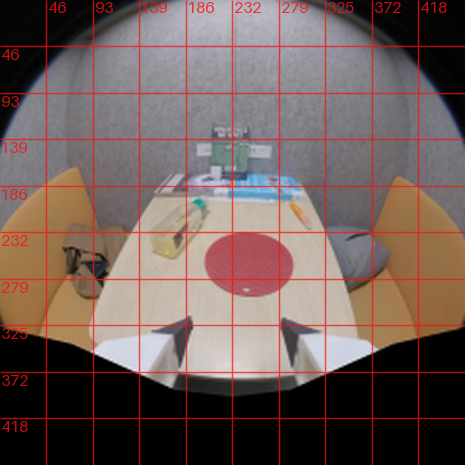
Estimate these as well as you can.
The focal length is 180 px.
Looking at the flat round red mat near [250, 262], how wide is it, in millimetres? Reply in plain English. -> It measures about 166 mm.
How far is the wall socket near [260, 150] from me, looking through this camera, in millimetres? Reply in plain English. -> 654 mm, roughly.
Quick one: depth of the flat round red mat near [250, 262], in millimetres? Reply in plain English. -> About 347 mm.
